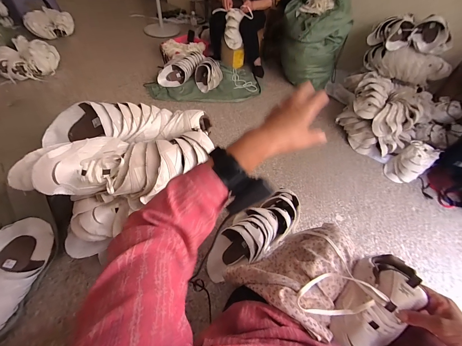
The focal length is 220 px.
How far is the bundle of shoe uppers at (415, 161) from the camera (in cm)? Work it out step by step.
Edge pixels: (389, 179), (431, 145)
Physical size: about 31.9 cm
Size in pixels = sqrt((431 - 389)^2 + (179 - 145)^2) = 54 px
Depth = focal length * physical size / size in pixels = 220 * 31.9 / 54 = 130.0 cm
